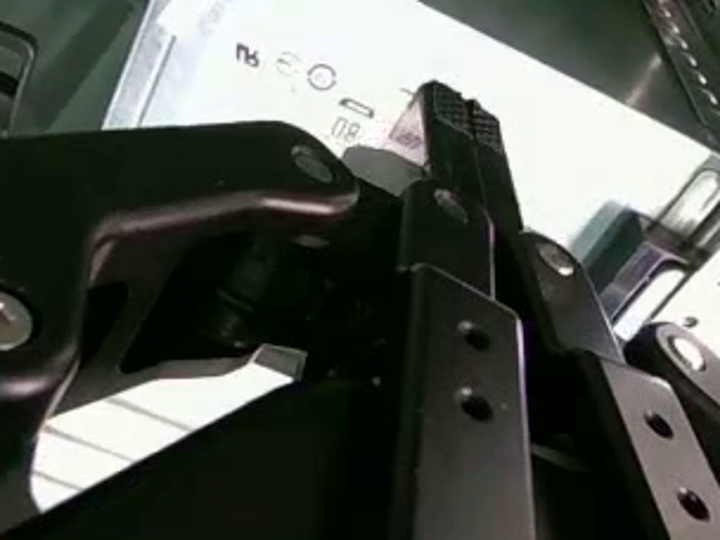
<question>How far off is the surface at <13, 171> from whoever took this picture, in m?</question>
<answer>0.09 m</answer>
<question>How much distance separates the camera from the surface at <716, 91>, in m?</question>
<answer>0.25 m</answer>
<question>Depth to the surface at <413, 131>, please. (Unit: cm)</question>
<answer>15 cm</answer>
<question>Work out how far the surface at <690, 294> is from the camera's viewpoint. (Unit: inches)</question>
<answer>9 in</answer>
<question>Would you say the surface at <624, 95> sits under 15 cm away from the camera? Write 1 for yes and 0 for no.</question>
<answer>0</answer>
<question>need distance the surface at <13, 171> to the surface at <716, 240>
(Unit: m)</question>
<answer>0.17 m</answer>
